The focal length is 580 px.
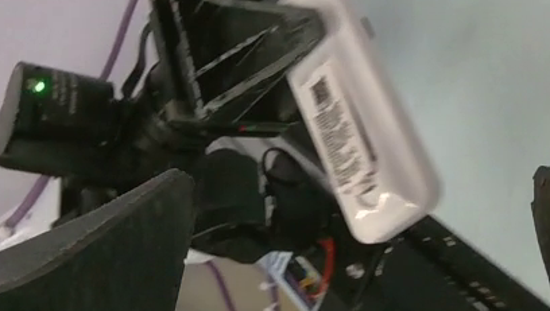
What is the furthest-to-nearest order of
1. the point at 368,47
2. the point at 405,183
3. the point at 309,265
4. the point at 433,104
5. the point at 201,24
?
the point at 309,265, the point at 433,104, the point at 201,24, the point at 368,47, the point at 405,183

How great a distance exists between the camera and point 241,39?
295mm

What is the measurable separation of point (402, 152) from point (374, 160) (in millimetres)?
13

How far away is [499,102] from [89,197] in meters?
0.301

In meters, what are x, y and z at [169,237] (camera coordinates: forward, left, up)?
(0.136, 0.023, -0.018)

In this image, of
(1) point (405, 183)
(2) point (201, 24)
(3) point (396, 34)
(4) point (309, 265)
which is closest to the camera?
(1) point (405, 183)

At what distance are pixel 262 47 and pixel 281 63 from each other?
1.9cm

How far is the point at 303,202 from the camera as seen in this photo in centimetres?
55.4

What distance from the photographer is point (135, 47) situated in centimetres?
75.2

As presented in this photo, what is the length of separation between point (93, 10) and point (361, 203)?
0.562m

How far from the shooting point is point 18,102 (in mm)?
337

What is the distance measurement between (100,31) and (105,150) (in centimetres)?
40.0

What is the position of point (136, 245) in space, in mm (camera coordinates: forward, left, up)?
(118, 26, -17)

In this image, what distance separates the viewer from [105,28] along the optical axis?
72.6 cm

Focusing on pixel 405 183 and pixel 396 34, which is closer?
pixel 405 183

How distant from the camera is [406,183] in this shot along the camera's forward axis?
0.749ft

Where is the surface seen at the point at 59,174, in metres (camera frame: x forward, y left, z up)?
(0.363, 0.124, -0.010)

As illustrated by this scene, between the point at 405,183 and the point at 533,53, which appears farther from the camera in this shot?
the point at 533,53

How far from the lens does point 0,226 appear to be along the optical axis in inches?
19.39

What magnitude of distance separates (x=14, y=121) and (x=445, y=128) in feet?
1.032

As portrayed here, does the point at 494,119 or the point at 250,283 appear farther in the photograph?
the point at 250,283

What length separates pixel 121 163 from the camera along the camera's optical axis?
37.5 centimetres

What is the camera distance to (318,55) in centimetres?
26.4
